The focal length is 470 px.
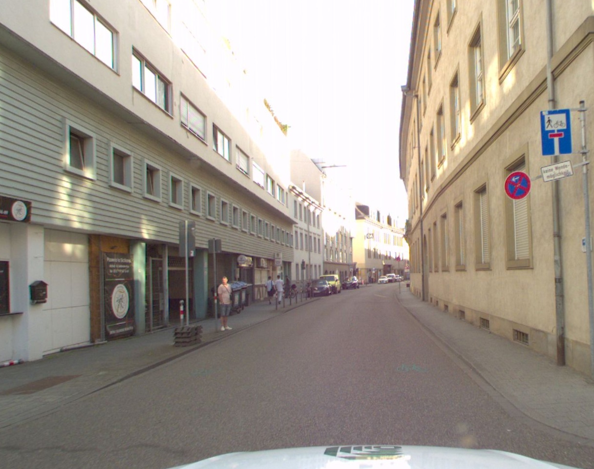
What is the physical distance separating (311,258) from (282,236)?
14374mm

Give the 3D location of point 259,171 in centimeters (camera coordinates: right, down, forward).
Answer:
(-227, -406, 3247)

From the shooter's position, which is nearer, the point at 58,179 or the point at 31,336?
the point at 31,336

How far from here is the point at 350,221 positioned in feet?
255

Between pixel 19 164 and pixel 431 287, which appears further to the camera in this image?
pixel 431 287

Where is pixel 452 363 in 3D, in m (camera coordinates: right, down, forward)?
(2.84, 2.31, 8.15)

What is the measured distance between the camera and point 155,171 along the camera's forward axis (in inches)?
660

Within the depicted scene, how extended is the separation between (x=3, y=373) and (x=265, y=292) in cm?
2364

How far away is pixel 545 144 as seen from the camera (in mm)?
6305

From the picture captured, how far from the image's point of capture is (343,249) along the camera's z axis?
71.2 metres

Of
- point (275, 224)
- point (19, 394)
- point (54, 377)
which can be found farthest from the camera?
point (275, 224)

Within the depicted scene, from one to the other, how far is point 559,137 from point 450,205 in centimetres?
1058

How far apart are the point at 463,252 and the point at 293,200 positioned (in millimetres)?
30600

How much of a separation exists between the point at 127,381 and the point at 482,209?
9.86 meters

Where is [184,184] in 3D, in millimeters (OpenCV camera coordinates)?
(-4137, -1832, 18993)

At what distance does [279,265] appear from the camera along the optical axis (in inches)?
1382

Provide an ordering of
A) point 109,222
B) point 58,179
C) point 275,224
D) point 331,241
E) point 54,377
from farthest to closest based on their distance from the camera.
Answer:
1. point 331,241
2. point 275,224
3. point 109,222
4. point 58,179
5. point 54,377

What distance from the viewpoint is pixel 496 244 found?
1096 cm

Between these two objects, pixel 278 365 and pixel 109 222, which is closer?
pixel 278 365

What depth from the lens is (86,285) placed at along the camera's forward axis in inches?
535

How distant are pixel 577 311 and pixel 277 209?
2781 centimetres

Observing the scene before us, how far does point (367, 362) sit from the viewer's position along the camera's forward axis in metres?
8.33

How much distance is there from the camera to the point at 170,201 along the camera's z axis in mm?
17503
